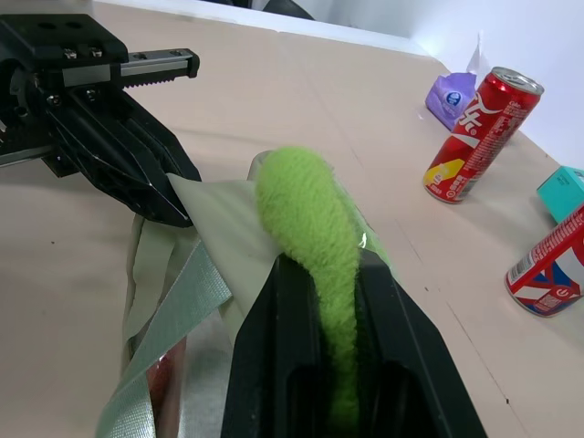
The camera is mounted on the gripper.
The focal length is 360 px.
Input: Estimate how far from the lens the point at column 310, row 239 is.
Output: Around 73 mm.
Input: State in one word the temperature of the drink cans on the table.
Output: Unknown
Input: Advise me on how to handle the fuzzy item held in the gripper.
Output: Grip it gently but securely, since it looks soft and will squash easily.
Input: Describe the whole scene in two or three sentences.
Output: Black robot grippers are working over a pale tabletop, with one holding a fuzzy lime-green item and another pinching the light-colored fabric of a bag or pouch. Two red cans, a purple soft pack and a teal box sit toward the right side of the table. A white wall or panel is behind them.
